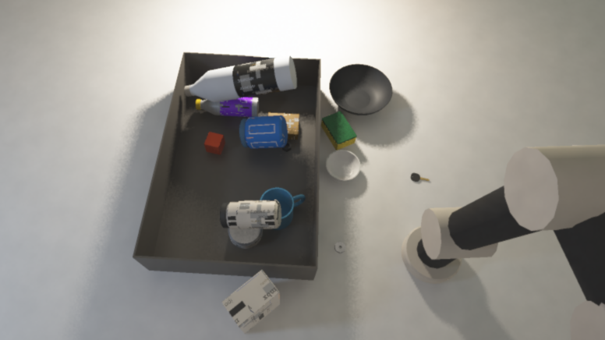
**What's the distance from my viewpoint to the jar @ column 250, row 214?**
The camera is 86.4cm from the jar @ column 250, row 214.

**What distance separates the box @ column 252, row 301 from the camera?**
The camera is 76.6cm from the box @ column 252, row 301.

**Let me know the depth of the bottle @ column 231, row 107.**
The camera is 110.2cm from the bottle @ column 231, row 107.

**The spot at pixel column 163, row 113 is it farther from camera than the spot at pixel column 242, row 270? True or false?**
True.

